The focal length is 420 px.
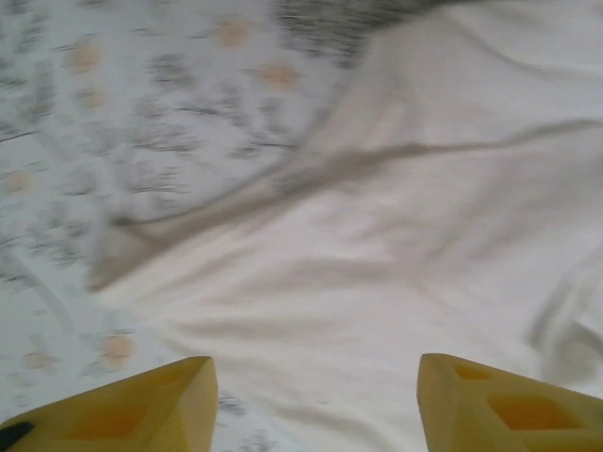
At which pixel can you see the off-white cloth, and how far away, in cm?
(434, 200), 20.1 cm

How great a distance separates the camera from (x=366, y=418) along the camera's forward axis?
0.216 meters

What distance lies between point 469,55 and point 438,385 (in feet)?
0.546

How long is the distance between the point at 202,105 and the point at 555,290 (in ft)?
0.649

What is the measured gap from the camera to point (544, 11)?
182mm

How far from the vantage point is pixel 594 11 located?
0.572ft

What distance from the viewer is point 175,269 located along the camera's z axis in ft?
0.672

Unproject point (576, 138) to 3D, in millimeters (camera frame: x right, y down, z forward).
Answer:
(134, -43, 197)

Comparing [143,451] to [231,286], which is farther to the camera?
[231,286]

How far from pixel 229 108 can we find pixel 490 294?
0.158 metres

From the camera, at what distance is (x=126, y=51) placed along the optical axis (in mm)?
191

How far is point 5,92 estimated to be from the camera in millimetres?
193

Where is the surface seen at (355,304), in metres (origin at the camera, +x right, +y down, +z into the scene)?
(0.027, 0.039, 0.208)

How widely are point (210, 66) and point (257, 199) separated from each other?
6.5 cm

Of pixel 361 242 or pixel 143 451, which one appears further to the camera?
pixel 361 242

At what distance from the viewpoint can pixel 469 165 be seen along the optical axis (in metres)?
0.199

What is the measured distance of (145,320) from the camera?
20.8 cm
